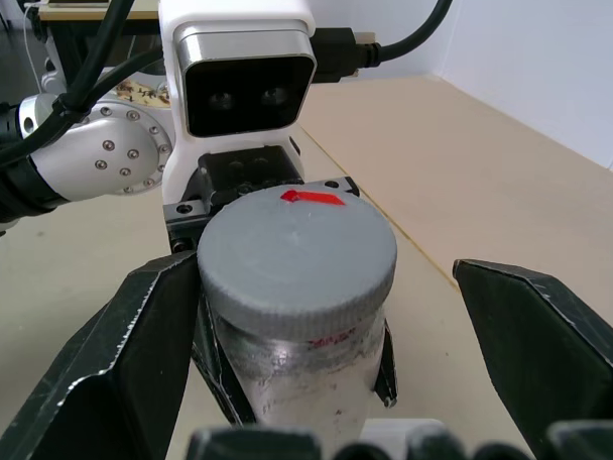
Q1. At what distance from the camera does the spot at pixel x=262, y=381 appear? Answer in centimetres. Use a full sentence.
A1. From the lens, the spot at pixel x=262, y=381 is about 9.2 centimeters away.

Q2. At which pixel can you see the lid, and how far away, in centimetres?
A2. x=297, y=251, 9.1 centimeters

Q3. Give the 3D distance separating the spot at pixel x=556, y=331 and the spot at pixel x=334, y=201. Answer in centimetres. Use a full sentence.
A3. Taking depth into account, the spot at pixel x=556, y=331 and the spot at pixel x=334, y=201 are 6.1 centimeters apart.

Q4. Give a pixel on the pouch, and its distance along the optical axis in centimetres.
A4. The camera can't see the pouch from here.

